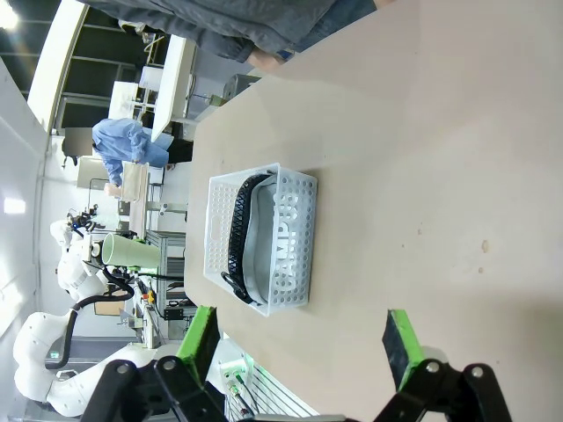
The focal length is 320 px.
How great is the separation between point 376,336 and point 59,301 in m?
5.796

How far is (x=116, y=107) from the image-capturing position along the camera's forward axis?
10.972 ft

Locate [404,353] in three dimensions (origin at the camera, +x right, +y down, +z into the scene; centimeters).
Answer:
(4.5, 5.0, 10.3)

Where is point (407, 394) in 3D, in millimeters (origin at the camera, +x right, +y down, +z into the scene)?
(38, 54, 81)

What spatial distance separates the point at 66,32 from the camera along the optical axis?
3603 millimetres

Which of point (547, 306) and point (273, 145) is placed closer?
point (547, 306)

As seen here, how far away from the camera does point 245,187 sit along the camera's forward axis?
0.443m

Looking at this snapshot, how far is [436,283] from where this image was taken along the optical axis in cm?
29.1

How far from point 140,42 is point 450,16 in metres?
5.575

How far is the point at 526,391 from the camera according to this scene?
0.617 feet

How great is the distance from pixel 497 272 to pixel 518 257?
0.025 m

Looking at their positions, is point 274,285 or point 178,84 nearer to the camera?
point 274,285

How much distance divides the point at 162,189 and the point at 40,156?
2112 mm

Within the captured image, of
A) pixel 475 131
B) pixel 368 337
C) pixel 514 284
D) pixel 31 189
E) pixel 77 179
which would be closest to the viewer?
pixel 514 284

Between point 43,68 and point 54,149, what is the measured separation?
1341 mm

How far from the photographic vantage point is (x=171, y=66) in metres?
1.591

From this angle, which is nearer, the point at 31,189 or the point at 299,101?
the point at 299,101

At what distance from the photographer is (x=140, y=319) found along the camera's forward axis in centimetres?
254.2

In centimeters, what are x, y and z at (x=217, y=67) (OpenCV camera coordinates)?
(-71.2, -165.5, 321.2)

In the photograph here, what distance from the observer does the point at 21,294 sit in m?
3.416

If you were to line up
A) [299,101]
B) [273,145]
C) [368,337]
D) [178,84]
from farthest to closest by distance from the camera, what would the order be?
[178,84] > [273,145] > [299,101] > [368,337]

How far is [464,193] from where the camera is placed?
0.891ft

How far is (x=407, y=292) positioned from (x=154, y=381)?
0.963ft
